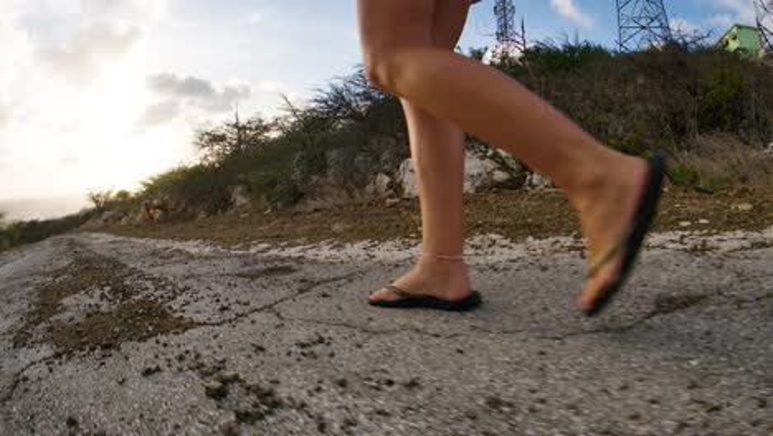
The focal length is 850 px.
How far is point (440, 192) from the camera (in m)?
1.627
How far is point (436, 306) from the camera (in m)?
1.608
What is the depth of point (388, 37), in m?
1.401
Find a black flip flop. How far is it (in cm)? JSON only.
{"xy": [633, 235], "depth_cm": 120.3}
